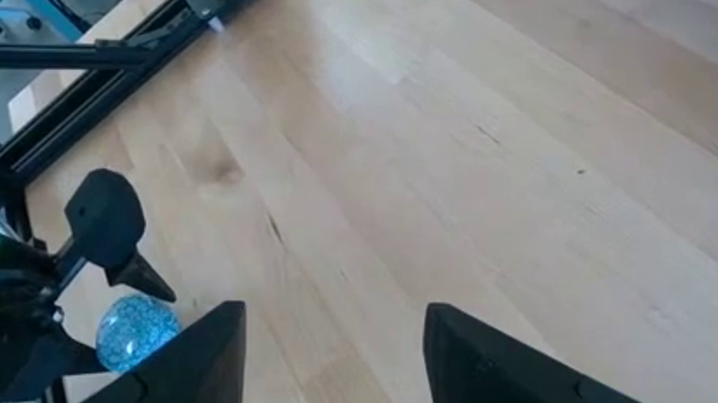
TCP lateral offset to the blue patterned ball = left 0.110 meters
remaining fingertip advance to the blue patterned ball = 0.248 meters
